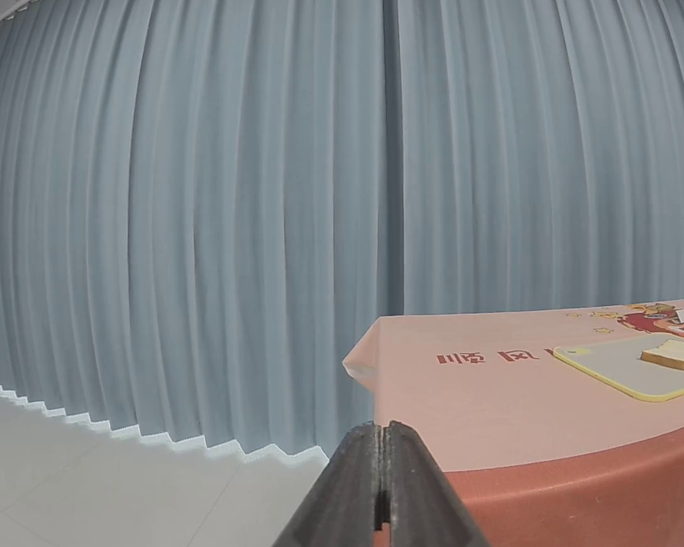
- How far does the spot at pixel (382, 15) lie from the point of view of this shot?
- 1.15 m
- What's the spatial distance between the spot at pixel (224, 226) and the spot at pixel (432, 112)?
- 0.97 m
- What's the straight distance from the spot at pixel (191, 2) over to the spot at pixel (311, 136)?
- 1.06 m
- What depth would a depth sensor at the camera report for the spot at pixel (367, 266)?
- 1.22 m
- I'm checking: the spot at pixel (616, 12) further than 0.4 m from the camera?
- yes
